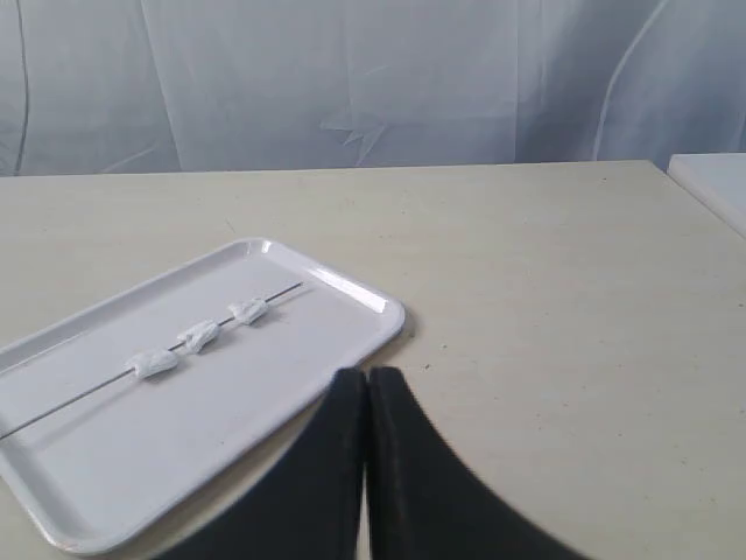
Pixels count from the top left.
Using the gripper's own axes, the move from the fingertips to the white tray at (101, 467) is 14.9 cm to the left, 15.3 cm down and 16.4 cm forward.
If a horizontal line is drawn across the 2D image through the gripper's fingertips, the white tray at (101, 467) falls below it.
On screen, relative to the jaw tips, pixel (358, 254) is higher.
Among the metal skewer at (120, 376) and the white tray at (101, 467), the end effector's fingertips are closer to the white tray.
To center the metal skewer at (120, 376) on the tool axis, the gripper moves 16.4 cm to the left and 13.9 cm down.
